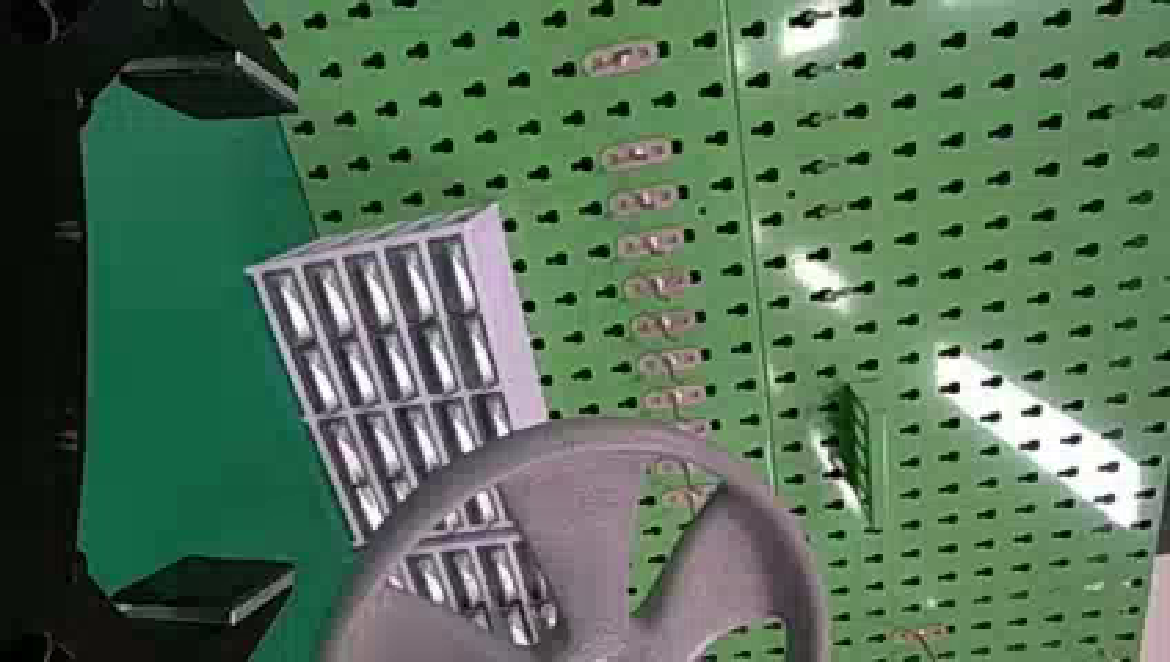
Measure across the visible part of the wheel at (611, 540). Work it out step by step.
True size ≈ 23.5 cm
Opposite edges: (371, 540), (804, 540)
Size in pixels = 804 − 371 = 433 px
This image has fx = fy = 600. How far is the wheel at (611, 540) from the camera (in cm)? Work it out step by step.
Depth = focal length × true size ÷ size in pixels = 600 × 23.5 ÷ 433 = 32.6 cm
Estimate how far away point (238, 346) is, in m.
0.54
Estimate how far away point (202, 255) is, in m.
0.51
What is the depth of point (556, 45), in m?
0.62
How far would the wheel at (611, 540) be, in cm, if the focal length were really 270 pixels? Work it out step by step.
Depth = focal length × true size ÷ size in pixels = 270 × 23.5 ÷ 433 = 14.7 cm
